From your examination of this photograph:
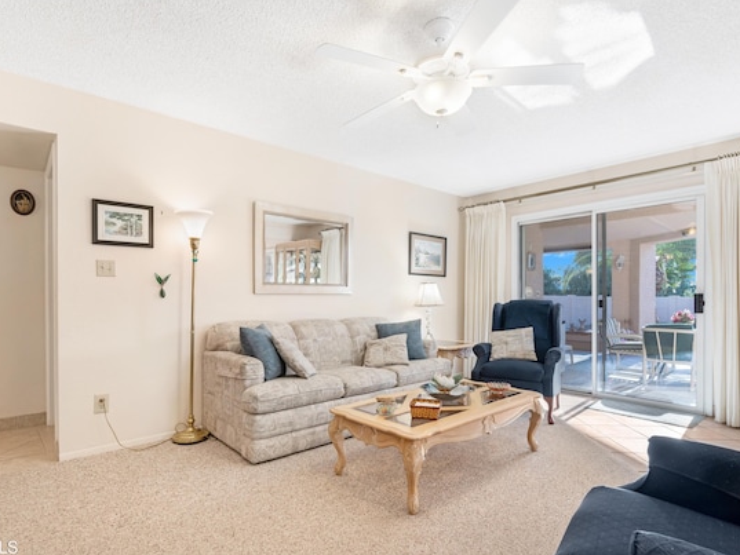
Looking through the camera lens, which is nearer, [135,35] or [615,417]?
[135,35]

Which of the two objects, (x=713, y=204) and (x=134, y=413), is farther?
(x=713, y=204)

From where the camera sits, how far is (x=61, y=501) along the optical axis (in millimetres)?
2175

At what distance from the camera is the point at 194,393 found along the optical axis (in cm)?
331

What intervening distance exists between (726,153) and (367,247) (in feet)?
11.2

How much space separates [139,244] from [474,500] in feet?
9.29

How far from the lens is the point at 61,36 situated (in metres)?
2.23

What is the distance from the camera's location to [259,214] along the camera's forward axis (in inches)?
147

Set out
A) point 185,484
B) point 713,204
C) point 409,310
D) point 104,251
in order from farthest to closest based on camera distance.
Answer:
point 409,310
point 713,204
point 104,251
point 185,484

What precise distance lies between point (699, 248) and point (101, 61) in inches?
199

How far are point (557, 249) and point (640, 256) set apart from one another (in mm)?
887

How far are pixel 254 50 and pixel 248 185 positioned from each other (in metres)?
1.48

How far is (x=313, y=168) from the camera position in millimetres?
4201

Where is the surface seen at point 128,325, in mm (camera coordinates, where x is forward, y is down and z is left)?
(3013, 354, 1771)

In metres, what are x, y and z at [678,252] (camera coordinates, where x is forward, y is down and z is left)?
(4.21, -0.24, -3.05)

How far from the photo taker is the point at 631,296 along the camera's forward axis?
4513mm

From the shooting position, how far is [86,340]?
283 centimetres

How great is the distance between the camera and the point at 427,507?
85.1 inches

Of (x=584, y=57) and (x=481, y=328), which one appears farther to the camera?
(x=481, y=328)

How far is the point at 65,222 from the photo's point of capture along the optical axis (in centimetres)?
278

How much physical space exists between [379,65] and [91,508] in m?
2.68

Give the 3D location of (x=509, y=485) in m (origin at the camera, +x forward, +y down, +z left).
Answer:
(2.44, 1.21, -0.80)

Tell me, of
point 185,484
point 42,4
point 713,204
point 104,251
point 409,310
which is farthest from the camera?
point 409,310
